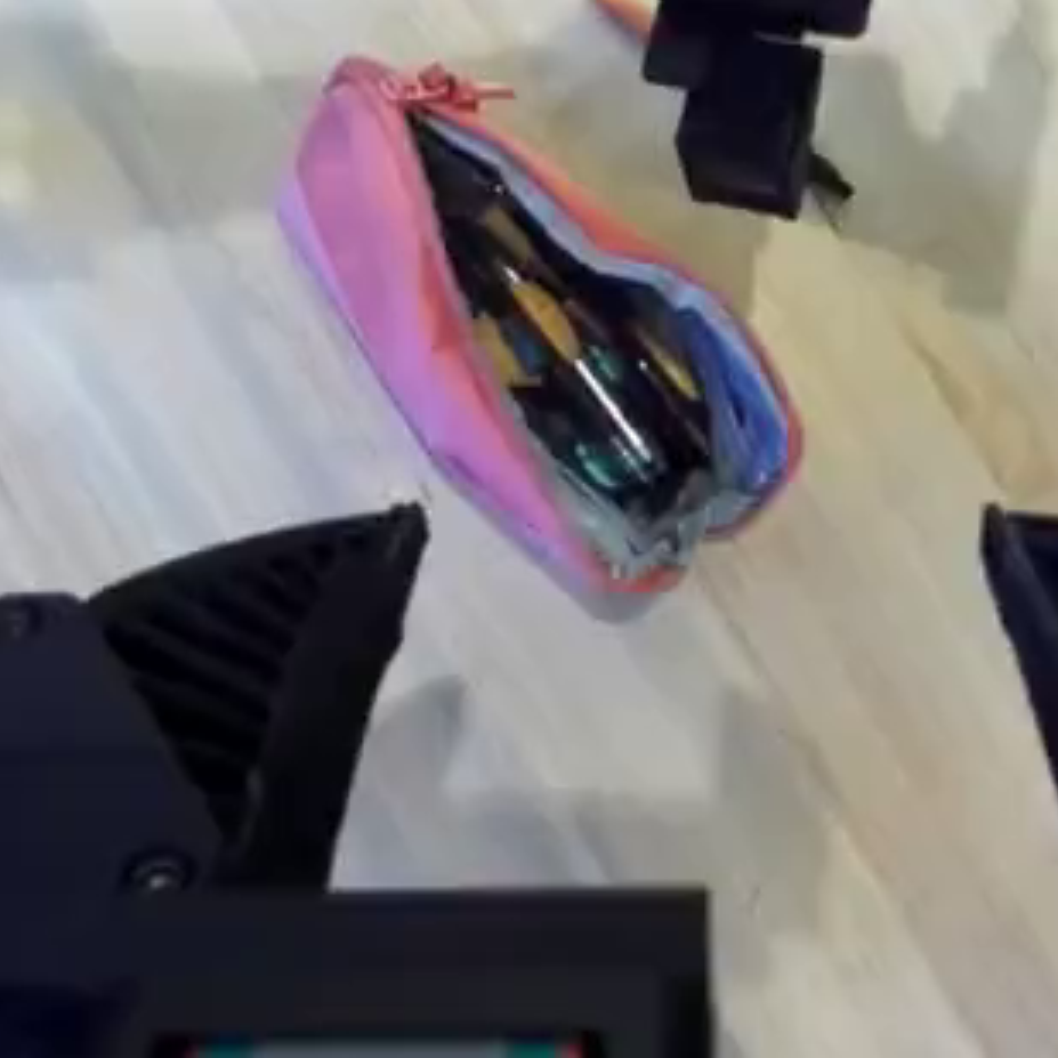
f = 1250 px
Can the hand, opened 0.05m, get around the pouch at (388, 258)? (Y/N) N
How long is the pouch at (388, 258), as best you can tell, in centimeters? 21.8cm
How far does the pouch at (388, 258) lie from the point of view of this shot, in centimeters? 42.6cm
